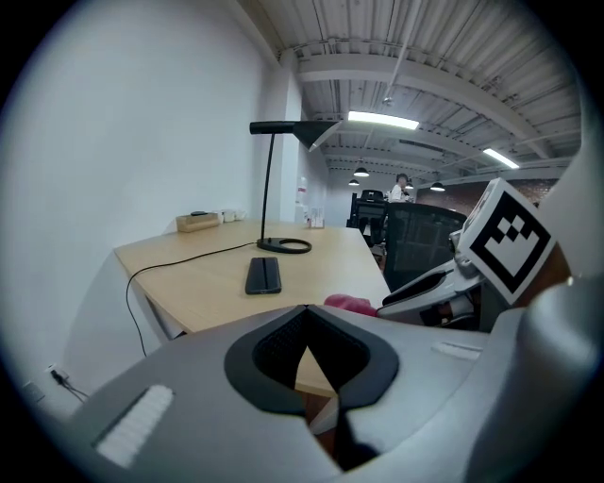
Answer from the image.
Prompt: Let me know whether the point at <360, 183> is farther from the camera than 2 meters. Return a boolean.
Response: True

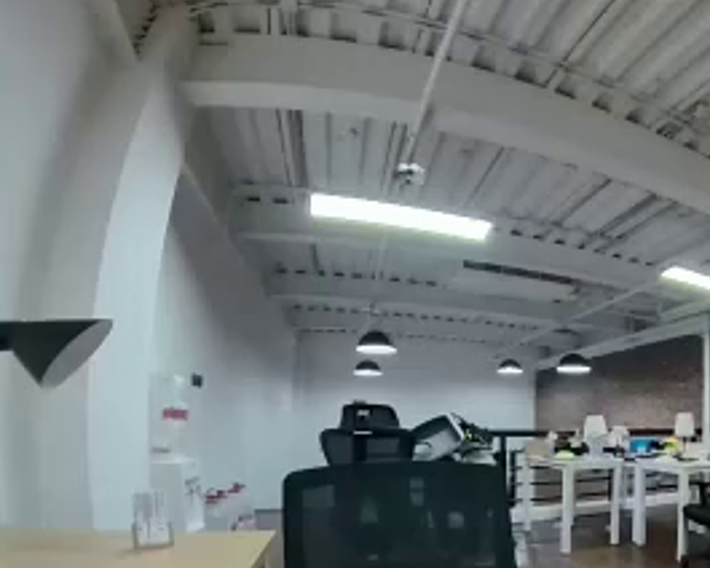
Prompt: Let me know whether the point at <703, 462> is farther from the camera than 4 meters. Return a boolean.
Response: False

